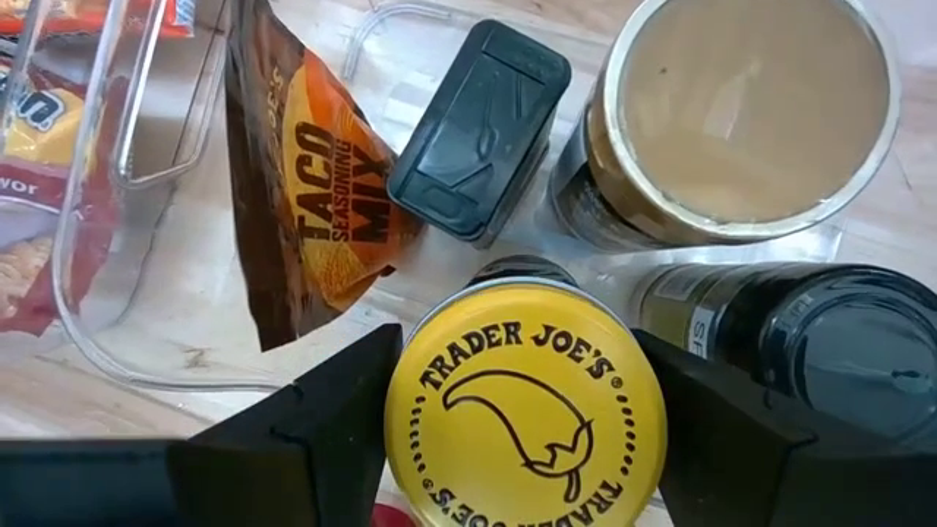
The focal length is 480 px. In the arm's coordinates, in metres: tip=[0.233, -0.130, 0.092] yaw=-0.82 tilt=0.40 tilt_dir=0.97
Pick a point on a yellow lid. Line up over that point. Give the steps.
Yellow lid: pixel (524, 419)
Spot straight below the gripper: (515, 347)
Gap right in the picture ≈ 0.002 m
Gap up in the picture ≈ -0.007 m
Picture right, in the arm's axes = (cos(yaw), sin(yaw)) = (cos(-0.82), sin(-0.82)) = (0.682, -0.731)
Picture up, in the arm's axes = (-sin(yaw), cos(yaw)) = (0.731, 0.682)
Move = gap right × picture right + gap up × picture up = 0.002 × (0.682, -0.731) + (-0.007) × (0.731, 0.682) = (-0.004, -0.006) m
Target = tip + move = (0.233, -0.130) + (-0.004, -0.006) = (0.229, -0.136) m
Distance to move = √((-0.004)² + (-0.006)²) = 0.007 m
Lined up to begin with (within 0.02 m)? 0.007 < 0.02, so yes
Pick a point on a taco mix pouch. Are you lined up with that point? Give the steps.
Taco mix pouch: pixel (324, 227)
Spot straight below the gripper: (515, 347)
Gap right in the picture ≈ -0.056 m
Gap up in the picture ≈ 0.031 m
Picture right, in the arm's axes = (cos(yaw), sin(yaw)) = (cos(-0.82), sin(-0.82)) = (0.682, -0.731)
Picture up, in the arm's axes = (-sin(yaw), cos(yaw)) = (0.731, 0.682)
Move = gap right × picture right + gap up × picture up = -0.056 × (0.682, -0.731) + 0.031 × (0.731, 0.682) = (-0.016, 0.062) m
Target = tip + move = (0.233, -0.130) + (-0.016, 0.062) = (0.217, -0.068) m
Distance to move = √((-0.016)² + 0.062²) = 0.064 m
Lined up (within 0.02 m)? 0.064 ≥ 0.02, so no
